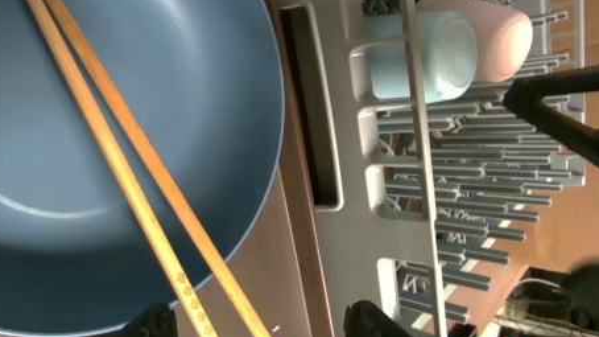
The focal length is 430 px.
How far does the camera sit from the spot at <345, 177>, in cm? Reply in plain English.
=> Along the camera's viewing axis, the spot at <345, 177> is 31.2 cm out.
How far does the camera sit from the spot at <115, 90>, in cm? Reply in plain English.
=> Along the camera's viewing axis, the spot at <115, 90> is 18.8 cm out.
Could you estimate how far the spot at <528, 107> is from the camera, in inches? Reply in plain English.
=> From the lens, the spot at <528, 107> is about 8.5 in away.
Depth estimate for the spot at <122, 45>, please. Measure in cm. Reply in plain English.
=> In camera coordinates, the spot at <122, 45> has a depth of 22.0 cm.
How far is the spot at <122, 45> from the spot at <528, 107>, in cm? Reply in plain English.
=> The Euclidean distance from the spot at <122, 45> to the spot at <528, 107> measures 20.6 cm.
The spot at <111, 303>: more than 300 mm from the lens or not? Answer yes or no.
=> No
